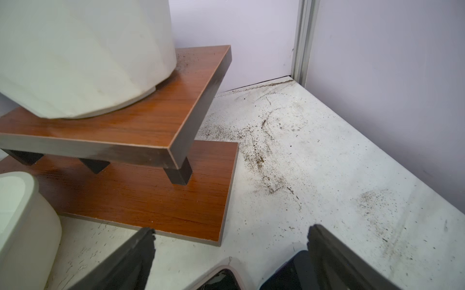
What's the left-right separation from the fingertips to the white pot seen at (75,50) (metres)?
0.073 m left.
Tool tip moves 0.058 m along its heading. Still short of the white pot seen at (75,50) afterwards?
No.
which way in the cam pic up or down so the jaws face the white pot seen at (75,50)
Up.
